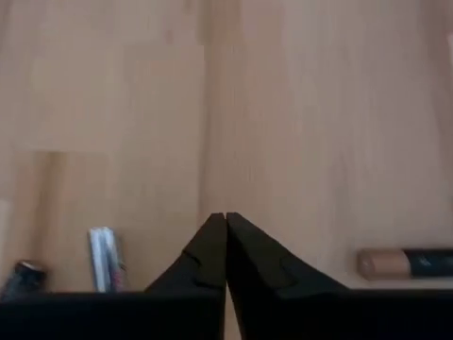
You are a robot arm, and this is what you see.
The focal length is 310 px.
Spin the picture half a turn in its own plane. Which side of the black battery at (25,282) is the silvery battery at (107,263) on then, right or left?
Left.
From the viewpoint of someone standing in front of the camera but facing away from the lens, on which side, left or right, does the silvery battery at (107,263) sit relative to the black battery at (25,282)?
Right.
